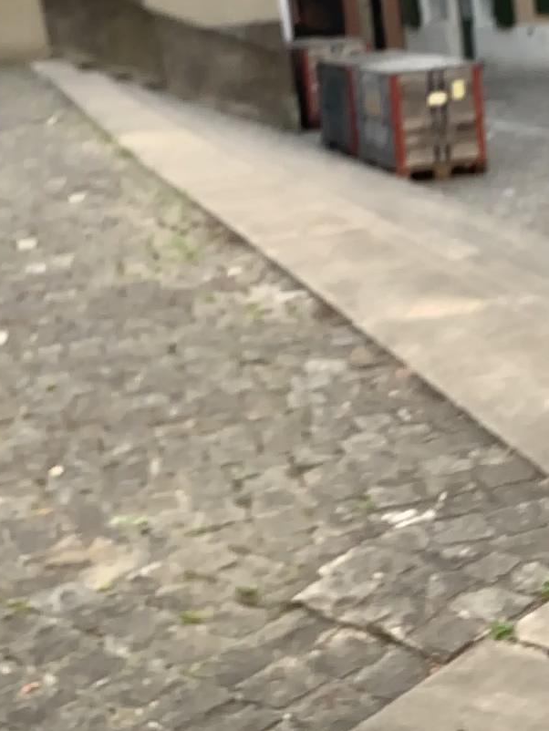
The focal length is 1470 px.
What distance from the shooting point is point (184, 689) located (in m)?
1.66

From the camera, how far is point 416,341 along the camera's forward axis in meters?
2.78

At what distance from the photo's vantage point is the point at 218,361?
2858 mm

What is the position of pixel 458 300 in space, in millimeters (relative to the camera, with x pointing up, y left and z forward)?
(133, -379, 3029)

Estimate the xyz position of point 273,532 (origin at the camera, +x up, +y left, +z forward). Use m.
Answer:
(-0.22, 0.00, 2.03)

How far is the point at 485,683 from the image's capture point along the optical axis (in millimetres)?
1560

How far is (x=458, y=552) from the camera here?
188 centimetres

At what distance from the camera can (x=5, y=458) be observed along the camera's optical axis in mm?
2454

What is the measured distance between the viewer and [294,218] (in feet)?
13.2

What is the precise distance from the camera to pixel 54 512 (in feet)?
7.22

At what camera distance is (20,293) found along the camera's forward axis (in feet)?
11.6
